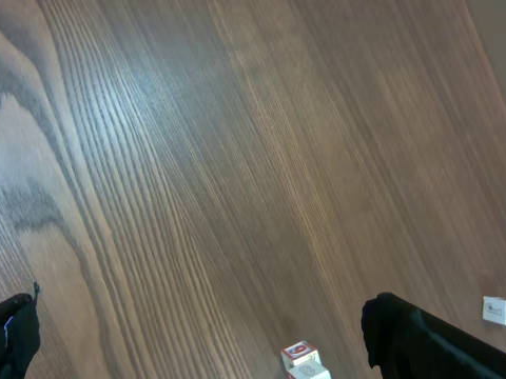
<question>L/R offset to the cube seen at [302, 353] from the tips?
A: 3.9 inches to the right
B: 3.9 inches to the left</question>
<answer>A</answer>
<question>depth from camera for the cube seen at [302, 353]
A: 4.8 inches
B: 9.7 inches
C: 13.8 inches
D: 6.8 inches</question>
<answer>C</answer>
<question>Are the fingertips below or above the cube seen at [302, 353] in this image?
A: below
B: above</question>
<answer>B</answer>
